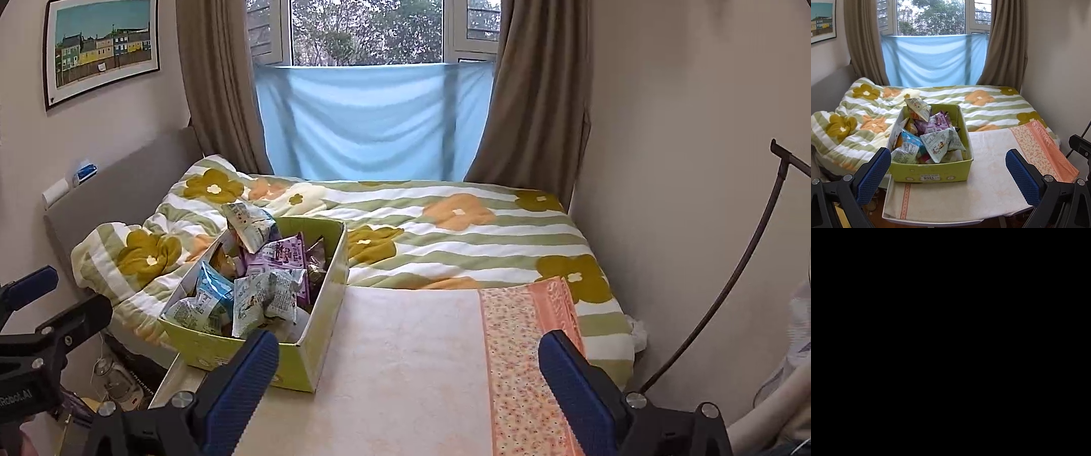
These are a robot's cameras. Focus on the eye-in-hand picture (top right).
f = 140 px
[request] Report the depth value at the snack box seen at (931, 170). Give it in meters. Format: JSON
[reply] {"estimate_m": 0.36}
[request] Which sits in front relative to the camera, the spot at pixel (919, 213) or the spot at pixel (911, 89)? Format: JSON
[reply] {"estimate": "spot at pixel (919, 213)"}
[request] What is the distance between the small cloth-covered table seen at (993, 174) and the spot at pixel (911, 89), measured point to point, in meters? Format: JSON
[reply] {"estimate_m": 1.26}
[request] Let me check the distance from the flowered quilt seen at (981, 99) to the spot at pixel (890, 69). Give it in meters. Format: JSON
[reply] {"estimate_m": 1.16}
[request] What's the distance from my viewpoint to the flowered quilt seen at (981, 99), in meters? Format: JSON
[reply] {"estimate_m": 1.34}
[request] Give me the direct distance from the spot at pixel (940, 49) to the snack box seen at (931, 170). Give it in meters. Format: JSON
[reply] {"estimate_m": 1.47}
